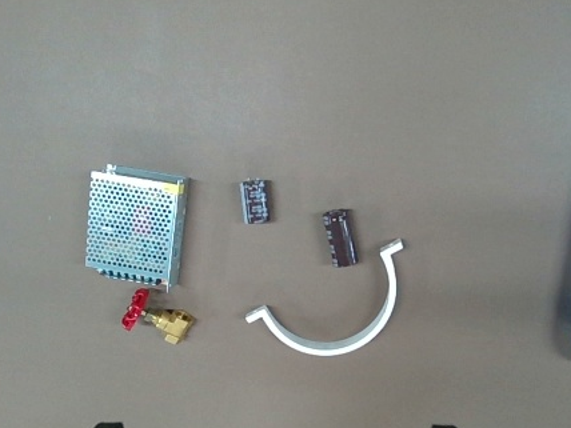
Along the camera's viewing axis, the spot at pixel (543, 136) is fifty-five centimetres out.
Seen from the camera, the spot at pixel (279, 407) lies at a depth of sixty-three centimetres.
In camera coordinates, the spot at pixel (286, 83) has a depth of fifty-eight centimetres.
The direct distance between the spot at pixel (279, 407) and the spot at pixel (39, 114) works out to forty-five centimetres.
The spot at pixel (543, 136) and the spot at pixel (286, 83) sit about twenty-nine centimetres from each other.
